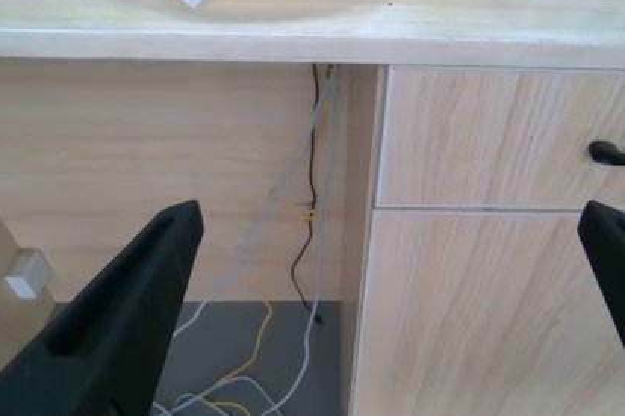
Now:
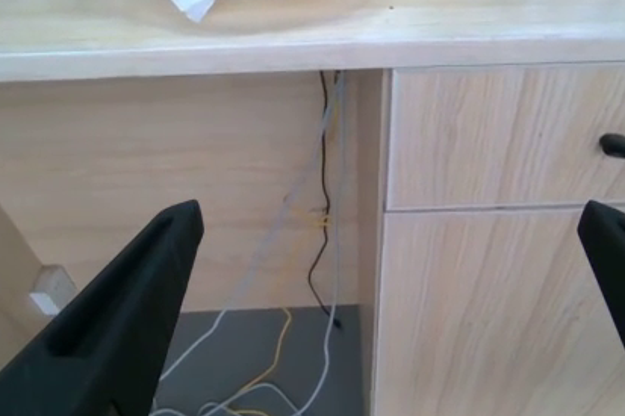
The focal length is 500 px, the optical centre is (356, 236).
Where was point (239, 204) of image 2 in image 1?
[225, 195]
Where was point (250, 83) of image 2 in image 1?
[241, 74]
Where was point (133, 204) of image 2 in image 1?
[117, 190]
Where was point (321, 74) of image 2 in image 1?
[314, 68]
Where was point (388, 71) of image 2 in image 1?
[384, 67]
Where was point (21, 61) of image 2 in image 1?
[11, 36]
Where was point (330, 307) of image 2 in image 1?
[312, 302]
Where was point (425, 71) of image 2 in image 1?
[422, 69]
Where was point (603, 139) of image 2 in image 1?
[591, 146]
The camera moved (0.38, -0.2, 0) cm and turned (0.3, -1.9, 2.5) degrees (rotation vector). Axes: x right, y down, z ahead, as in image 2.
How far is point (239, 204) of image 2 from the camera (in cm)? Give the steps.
In image 1: (225, 195)
Lens distortion: small
Without the rotation = (225, 195) rotated by (-0.3, 1.9, -2.5) degrees = (241, 203)
Shift in x = 241 − 239 = 2 px, too small to triangulate
Depth ≈ 105.3 cm
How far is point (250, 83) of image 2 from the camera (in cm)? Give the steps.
In image 1: (241, 74)
Lens distortion: small
Without the rotation = (241, 74) rotated by (-0.3, 1.9, -2.5) degrees = (252, 83)
Shift in x = 252 − 250 = 2 px, too small to triangulate
Depth ≈ 85.5 cm
